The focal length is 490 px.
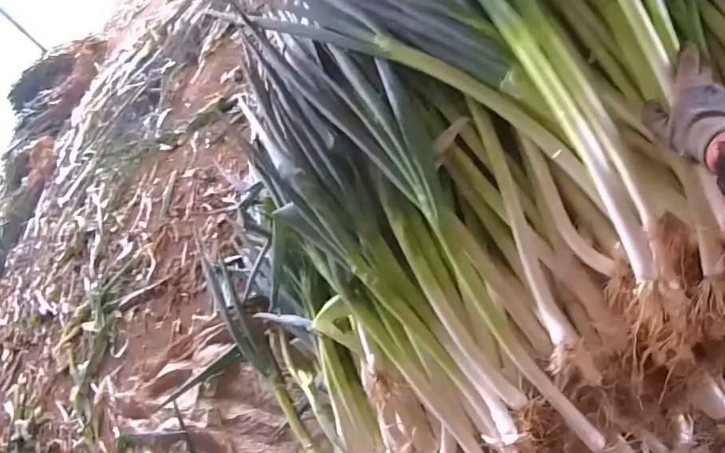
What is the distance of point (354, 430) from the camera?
0.83 m

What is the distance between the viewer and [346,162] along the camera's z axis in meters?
0.73

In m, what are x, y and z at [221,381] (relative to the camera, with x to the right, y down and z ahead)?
(-0.350, 0.369, 1.114)

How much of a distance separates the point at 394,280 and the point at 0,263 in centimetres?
265.0

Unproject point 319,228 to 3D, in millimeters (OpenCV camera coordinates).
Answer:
(-63, 2, 729)

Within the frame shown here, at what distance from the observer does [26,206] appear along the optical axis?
7.685 feet

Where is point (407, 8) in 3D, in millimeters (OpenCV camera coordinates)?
(58, -318, 665)

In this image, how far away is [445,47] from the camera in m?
0.62

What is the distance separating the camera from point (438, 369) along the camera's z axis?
0.64 metres

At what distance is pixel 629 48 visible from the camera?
0.47 m

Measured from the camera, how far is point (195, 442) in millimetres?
1067

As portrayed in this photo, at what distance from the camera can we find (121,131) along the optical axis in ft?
6.88

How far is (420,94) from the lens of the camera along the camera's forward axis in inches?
25.35
